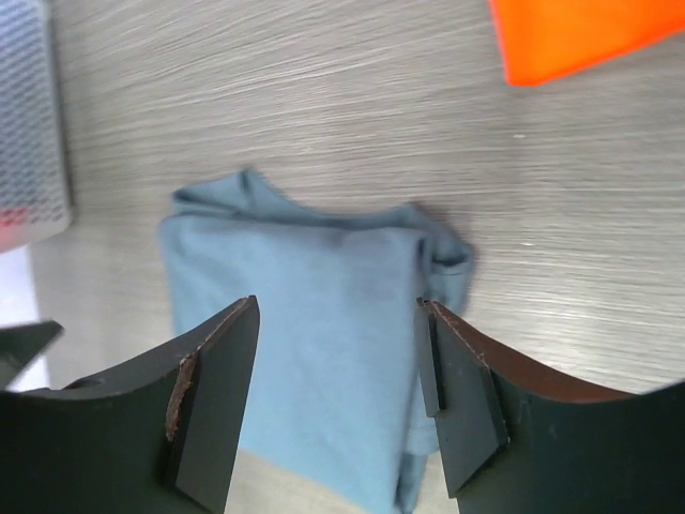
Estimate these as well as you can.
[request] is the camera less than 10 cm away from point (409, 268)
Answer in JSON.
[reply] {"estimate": false}
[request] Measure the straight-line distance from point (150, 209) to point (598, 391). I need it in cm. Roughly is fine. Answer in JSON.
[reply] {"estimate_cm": 45}
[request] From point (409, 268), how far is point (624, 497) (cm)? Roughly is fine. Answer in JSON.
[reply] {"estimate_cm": 20}
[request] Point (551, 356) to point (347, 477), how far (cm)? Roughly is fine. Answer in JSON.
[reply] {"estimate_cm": 17}
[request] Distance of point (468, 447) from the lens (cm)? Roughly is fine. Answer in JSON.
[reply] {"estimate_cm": 9}
